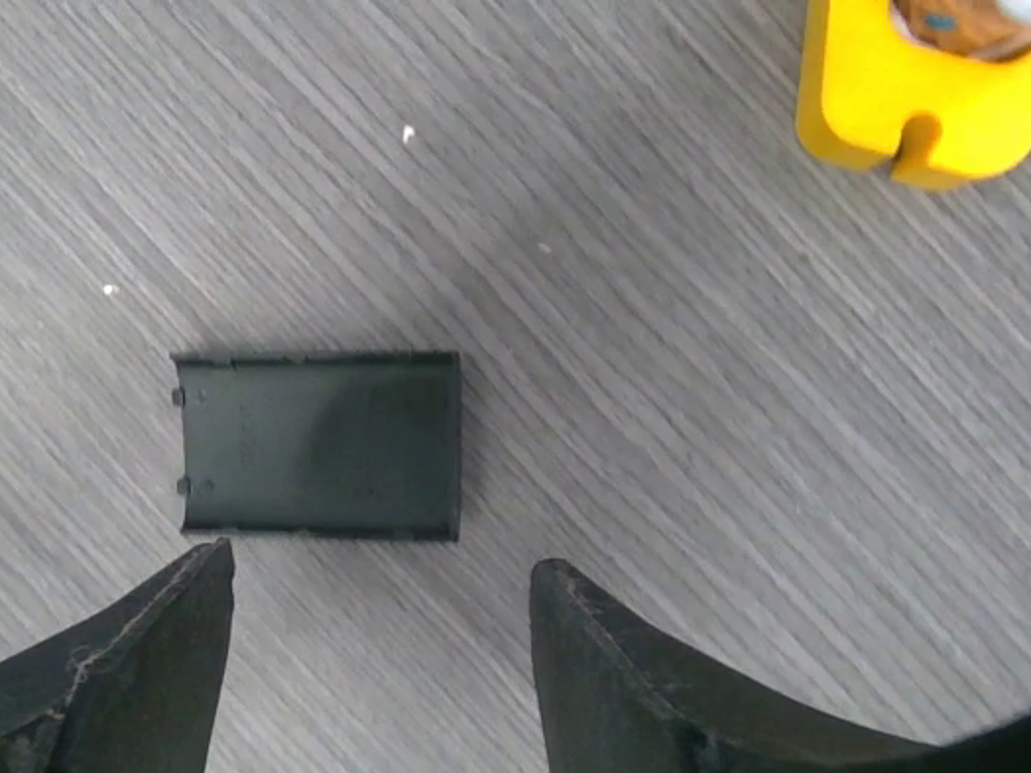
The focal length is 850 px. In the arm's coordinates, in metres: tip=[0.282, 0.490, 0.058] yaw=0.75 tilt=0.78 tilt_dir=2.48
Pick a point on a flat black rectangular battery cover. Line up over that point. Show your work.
Flat black rectangular battery cover: at (323, 443)
Spot straight below the gripper: (404, 537)
Gap right in the picture ≈ -0.018 m
Gap up in the picture ≈ 0.019 m
Picture right, in the arm's axes = (cos(yaw), sin(yaw)) = (cos(0.75), sin(0.75)) = (0.732, 0.682)
Picture up, in the arm's axes = (-sin(yaw), cos(yaw)) = (-0.682, 0.732)
Move = gap right * picture right + gap up * picture up = -0.018 * (0.732, 0.682) + 0.019 * (-0.682, 0.732) = (-0.026, 0.002) m
Goal = tip + move = (0.282, 0.490) + (-0.026, 0.002) = (0.256, 0.492) m
Length of the move = sqrt((-0.026)^2 + 0.002^2) = 0.026 m
Lined up before moving (within 0.02 m)? 0.026 >= 0.02, so no
